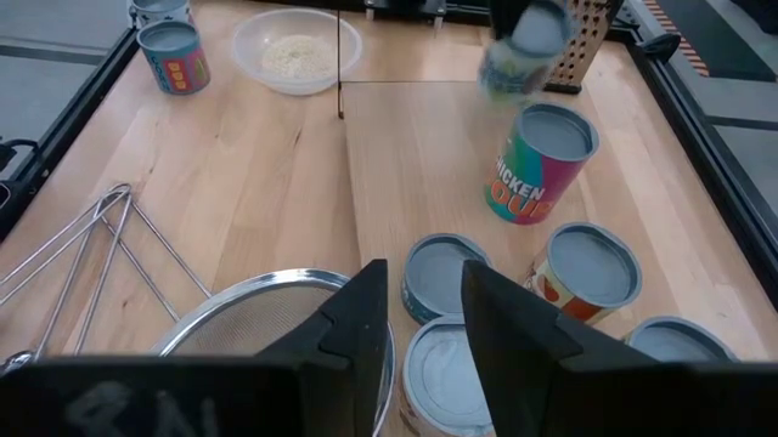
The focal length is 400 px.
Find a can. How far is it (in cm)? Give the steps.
Location: (552, 143)
Opposite edges: (497, 212), (573, 110)
Apparent size = √((573 - 497)² + (212 - 110)²) = 127 px
Real size ≈ 10.4 cm
Depth = focal length × real size / apparent size = 400 × 10.4 / 127 = 32.8 cm
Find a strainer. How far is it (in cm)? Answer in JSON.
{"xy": [260, 308], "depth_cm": 30.7}
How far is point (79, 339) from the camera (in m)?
0.30
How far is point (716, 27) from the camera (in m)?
2.83
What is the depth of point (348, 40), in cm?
51.5
